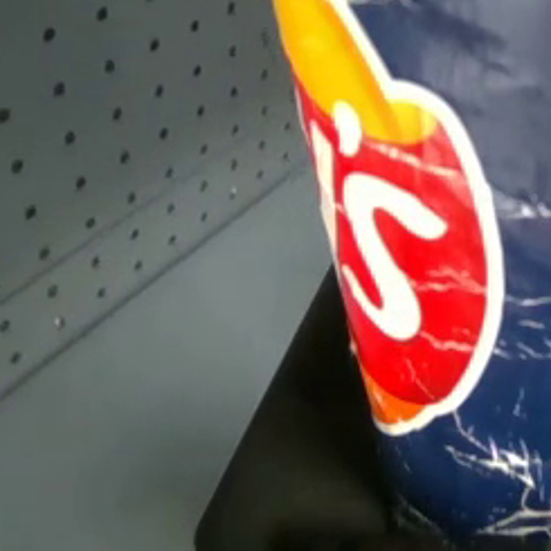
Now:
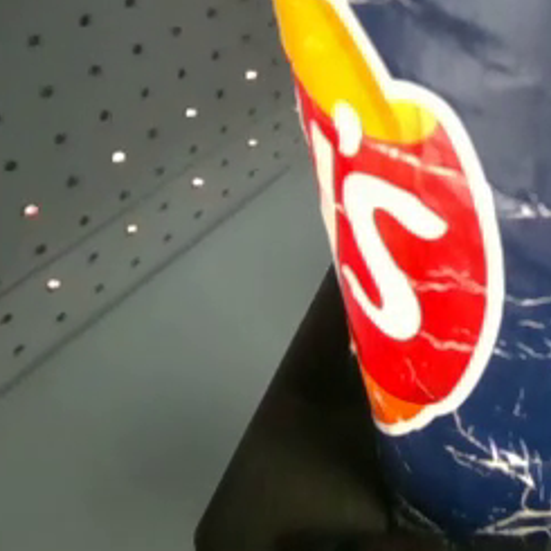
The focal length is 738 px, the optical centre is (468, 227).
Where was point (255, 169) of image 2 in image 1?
[263, 171]
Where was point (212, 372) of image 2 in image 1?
[217, 383]
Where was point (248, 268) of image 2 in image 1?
[254, 273]
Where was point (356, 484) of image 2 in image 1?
on the gripper
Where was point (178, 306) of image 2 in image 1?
[181, 312]
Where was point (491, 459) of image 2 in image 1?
on the gripper
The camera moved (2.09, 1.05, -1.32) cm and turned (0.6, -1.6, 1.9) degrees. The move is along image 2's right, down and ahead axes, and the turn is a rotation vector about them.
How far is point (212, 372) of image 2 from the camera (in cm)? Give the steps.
Same point in image 1: (217, 383)
Lens distortion: small
Without the rotation = (217, 383) rotated by (-0.6, 1.6, -1.9) degrees = (245, 398)
Parallax in x = 245 - 212 = 33 px
Pixels from centre = 245 - 468 = -223 px
Depth = (focal length * move right - pixels from centre * move ahead) / parallax = (738 * 2.09 - (-223) * (-1.32)) / 33 = (1542.42 - 294.36) / 33 = 1248.06 / 33 = 37.8 cm
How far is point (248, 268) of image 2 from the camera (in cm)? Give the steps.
Same point in image 1: (254, 273)
Lens distortion: small
Without the rotation = (254, 273) rotated by (-0.6, 1.6, -1.9) degrees = (278, 287)
Parallax in x = 278 - 248 = 30 px
Pixels from centre = 278 - 468 = -190 px
Depth = (focal length * move right - pixels from centre * move ahead) / parallax = (738 * 2.09 - (-190) * (-1.32)) / 30 = (1542.42 - 250.8) / 30 = 1291.62 / 30 = 43.1 cm
